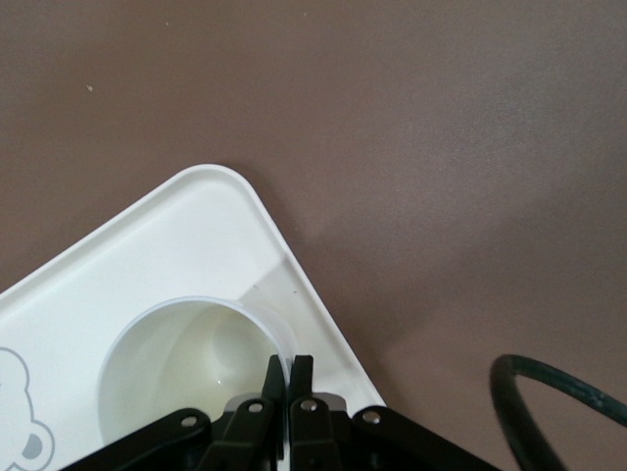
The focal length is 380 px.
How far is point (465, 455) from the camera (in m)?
0.093
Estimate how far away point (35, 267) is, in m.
0.243
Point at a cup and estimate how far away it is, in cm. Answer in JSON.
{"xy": [197, 352], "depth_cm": 21.1}
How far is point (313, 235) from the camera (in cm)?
22.2
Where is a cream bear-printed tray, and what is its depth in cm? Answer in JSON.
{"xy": [201, 235], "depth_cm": 22.8}
